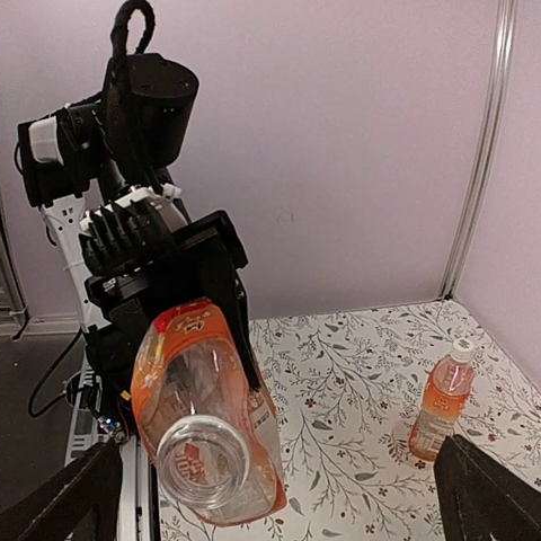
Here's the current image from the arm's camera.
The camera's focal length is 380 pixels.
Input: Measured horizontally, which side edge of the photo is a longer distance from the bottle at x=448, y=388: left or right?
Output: left
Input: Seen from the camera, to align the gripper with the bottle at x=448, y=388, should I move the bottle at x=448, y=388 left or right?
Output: left
